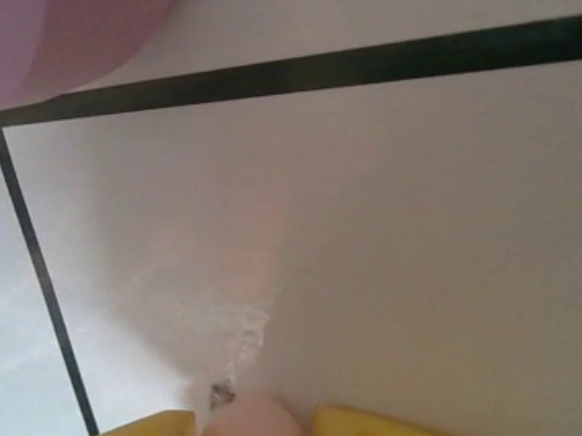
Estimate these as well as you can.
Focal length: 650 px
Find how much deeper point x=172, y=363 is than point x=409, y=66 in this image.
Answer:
Point x=172, y=363 is 39mm farther back.
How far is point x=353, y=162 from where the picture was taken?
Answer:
Roughly 74mm.
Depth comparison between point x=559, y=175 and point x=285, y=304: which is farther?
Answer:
I'd go with point x=285, y=304.
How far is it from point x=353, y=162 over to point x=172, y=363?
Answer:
51mm
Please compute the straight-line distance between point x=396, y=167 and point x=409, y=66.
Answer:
About 11mm apart.
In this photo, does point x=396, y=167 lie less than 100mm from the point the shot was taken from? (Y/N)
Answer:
Y
